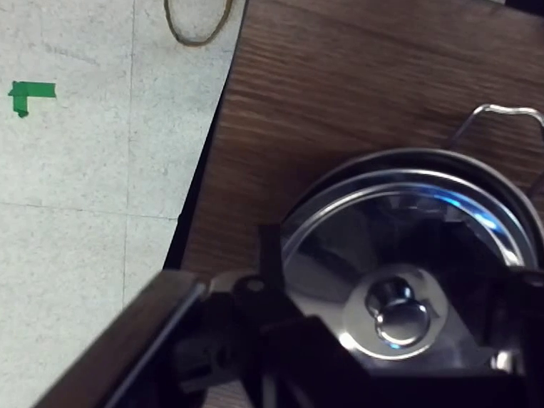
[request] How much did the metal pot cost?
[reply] The photo doesn't show what the pot cost, so I can't tell.
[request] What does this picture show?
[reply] It shows a view from above of a lidded metal pot on a dark wood-grain surface, next to a light tiled floor, with a black gripper in the foreground.
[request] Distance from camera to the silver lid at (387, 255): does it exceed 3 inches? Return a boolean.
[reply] True
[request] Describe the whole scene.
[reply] A shiny metal pot with a lid sits on a dark brown wood-grain surface, with dark gripper parts in front of it. To the left is a pale tiled floor with a piece of green tape on it. Part of a thin brown loop is visible at the top.
